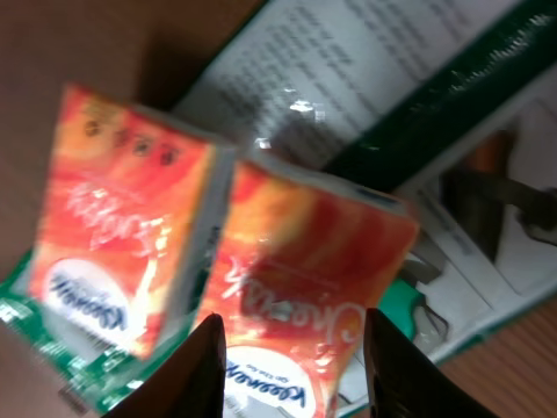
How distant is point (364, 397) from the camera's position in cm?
14.0

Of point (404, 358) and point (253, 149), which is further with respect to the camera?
point (253, 149)

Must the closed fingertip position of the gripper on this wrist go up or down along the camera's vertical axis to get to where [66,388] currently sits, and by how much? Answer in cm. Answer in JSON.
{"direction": "down", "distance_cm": 4.8}

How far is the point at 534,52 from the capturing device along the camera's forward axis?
0.101 meters

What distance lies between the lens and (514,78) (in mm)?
104

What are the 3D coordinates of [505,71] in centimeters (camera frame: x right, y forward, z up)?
(6.4, 10.4, 3.9)

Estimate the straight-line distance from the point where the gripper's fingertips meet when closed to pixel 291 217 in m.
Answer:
0.032

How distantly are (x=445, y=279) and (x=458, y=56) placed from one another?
0.069m

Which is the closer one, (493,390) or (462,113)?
(462,113)

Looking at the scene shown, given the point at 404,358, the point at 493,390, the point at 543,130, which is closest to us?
the point at 404,358

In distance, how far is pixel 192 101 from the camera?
0.130m

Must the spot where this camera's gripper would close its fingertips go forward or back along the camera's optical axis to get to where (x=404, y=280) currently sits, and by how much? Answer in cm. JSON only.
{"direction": "forward", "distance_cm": 3.0}

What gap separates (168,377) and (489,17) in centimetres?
11.9

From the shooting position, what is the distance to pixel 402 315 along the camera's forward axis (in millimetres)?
128

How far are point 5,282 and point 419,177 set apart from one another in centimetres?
17.4

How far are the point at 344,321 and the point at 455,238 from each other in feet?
0.155

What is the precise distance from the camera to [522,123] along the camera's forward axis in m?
0.107

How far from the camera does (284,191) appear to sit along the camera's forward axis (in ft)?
0.314

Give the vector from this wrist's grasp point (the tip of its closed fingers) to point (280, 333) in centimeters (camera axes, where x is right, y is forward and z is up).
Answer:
(-0.1, 1.0, 0.0)

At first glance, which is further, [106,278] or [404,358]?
[106,278]

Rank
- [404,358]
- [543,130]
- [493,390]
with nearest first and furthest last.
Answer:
1. [404,358]
2. [543,130]
3. [493,390]

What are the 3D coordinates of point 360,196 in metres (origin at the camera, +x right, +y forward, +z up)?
(0.022, 0.100, 0.003)

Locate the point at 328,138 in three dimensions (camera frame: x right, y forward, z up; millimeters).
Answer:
(16, 120, 22)

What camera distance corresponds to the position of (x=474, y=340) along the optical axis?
5.17 inches

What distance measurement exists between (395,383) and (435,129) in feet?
0.248

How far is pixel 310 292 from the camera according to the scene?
10.0 cm

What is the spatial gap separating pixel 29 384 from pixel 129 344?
0.116 m
